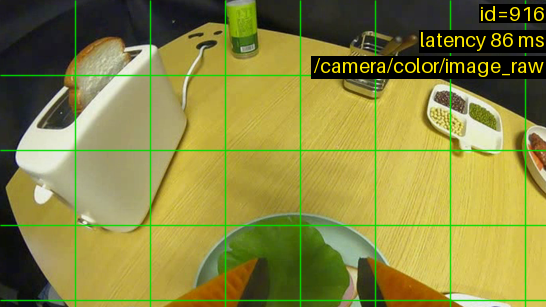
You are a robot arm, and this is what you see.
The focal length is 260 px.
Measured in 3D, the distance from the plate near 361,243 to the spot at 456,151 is 0.253 m.
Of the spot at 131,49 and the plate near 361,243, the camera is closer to the plate near 361,243.
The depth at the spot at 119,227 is 0.273 m.
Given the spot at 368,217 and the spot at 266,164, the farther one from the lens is the spot at 266,164.
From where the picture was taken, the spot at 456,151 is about 0.343 m away.
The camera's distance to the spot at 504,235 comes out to 0.236 m.
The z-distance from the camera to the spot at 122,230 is 0.283 m.
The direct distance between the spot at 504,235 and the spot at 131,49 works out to 0.589 m.
